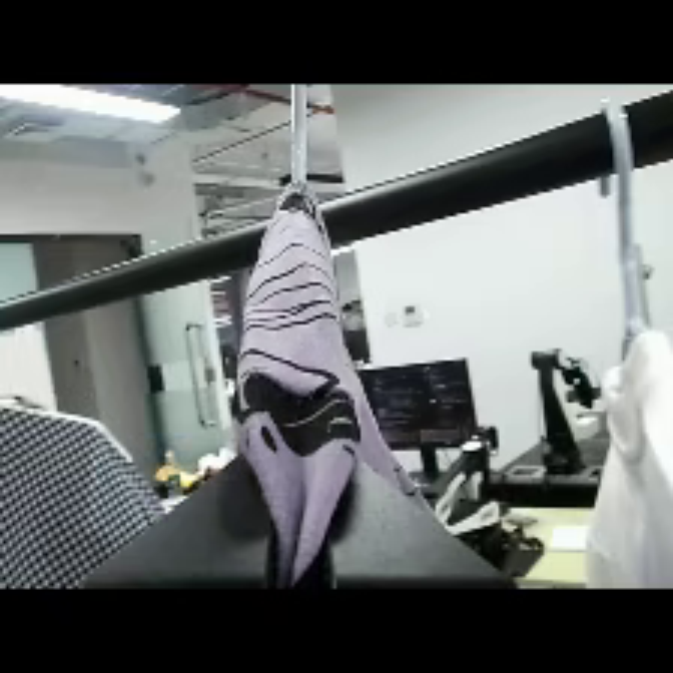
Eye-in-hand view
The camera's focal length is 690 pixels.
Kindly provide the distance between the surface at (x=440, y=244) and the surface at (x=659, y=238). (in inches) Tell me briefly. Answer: The 3D distance between the surface at (x=440, y=244) and the surface at (x=659, y=238) comes to 39.8 in.
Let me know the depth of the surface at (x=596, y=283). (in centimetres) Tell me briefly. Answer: The estimated depth of the surface at (x=596, y=283) from the camera is 296.3 cm.
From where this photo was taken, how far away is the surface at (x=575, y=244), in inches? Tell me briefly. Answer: Along the camera's viewing axis, the surface at (x=575, y=244) is 118.5 in out.
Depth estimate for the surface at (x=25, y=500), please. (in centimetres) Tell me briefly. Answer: In camera coordinates, the surface at (x=25, y=500) has a depth of 87.3 cm.
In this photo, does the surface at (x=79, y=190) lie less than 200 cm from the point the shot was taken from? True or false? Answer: false
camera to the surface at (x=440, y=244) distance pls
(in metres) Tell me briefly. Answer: The depth of the surface at (x=440, y=244) is 3.372 m.
